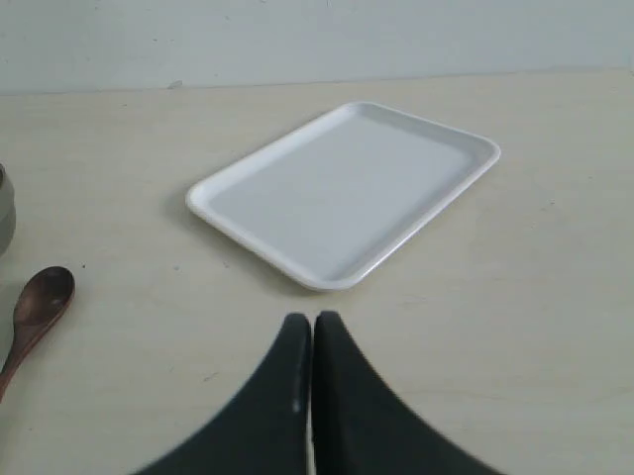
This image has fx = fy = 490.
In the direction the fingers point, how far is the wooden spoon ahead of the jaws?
around 7.7 inches
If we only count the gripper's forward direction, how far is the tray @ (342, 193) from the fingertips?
around 12.6 inches
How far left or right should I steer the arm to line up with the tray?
right: 1.1 inches
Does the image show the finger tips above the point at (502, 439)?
yes
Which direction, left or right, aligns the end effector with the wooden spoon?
left
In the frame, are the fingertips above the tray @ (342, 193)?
no
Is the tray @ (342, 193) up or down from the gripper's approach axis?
down
